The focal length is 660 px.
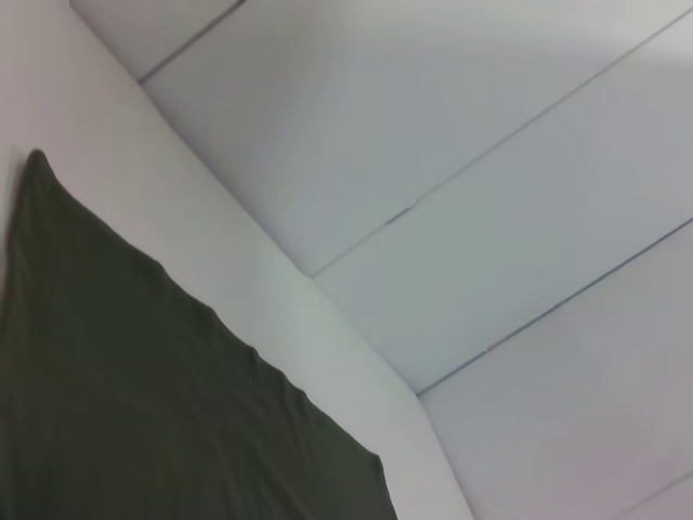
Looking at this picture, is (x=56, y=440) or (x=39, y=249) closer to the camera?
(x=56, y=440)

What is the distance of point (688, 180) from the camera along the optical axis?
1118 mm

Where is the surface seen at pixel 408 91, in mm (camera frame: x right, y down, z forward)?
(97, -242, 929)

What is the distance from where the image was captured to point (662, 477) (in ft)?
3.115

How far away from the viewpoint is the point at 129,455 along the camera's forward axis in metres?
0.373

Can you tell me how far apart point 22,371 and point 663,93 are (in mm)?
994

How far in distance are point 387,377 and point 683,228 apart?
0.585m

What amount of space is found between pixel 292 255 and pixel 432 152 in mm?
265

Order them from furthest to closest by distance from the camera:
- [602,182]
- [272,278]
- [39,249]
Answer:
1. [602,182]
2. [272,278]
3. [39,249]

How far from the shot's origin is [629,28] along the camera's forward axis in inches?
37.32

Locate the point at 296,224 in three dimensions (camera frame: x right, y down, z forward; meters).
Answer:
(-0.066, -0.060, 1.005)

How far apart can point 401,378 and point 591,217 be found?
437 millimetres

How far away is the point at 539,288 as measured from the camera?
1.179m

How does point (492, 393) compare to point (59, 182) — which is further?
point (492, 393)

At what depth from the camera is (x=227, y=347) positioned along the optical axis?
58.7cm

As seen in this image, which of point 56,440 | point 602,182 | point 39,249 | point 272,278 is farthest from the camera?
point 602,182

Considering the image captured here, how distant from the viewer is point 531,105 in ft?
3.213

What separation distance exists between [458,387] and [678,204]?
0.496m

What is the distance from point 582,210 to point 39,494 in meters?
0.989

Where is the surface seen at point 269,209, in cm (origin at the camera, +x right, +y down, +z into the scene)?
(-10.5, -8.1, 98.2)

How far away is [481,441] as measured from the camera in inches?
44.70

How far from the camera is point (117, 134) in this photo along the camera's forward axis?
0.681 metres

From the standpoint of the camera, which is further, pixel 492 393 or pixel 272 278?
pixel 492 393
